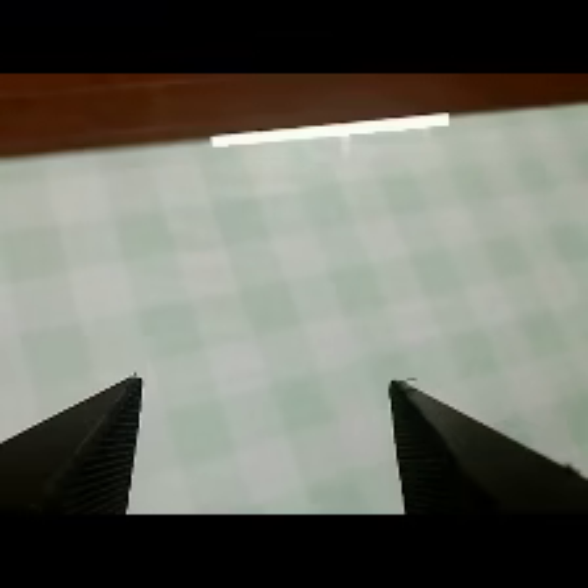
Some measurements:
<question>What's the z-distance of the spot at x=43, y=137 from the camera?
a: 979 millimetres b: 481 millimetres c: 4052 millimetres d: 1992 millimetres</question>
<answer>b: 481 millimetres</answer>
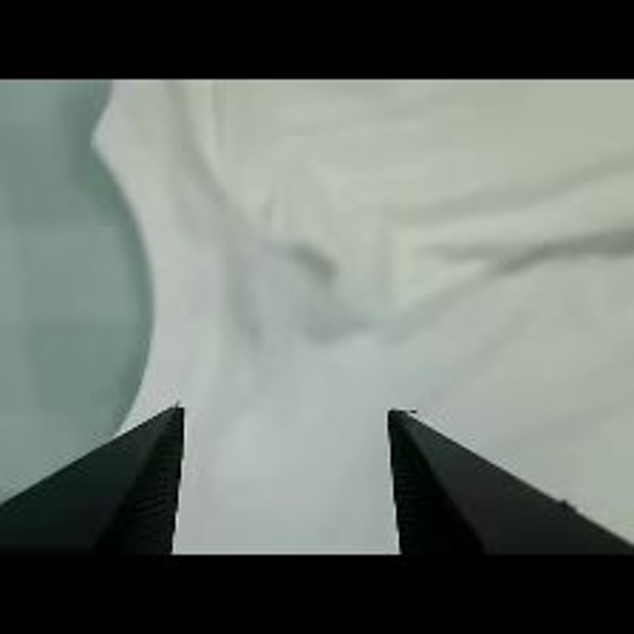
<question>What's the z-distance of the spot at x=440, y=380 from the camera?
a: 316 millimetres b: 111 millimetres c: 188 millimetres d: 531 millimetres</question>
<answer>a: 316 millimetres</answer>
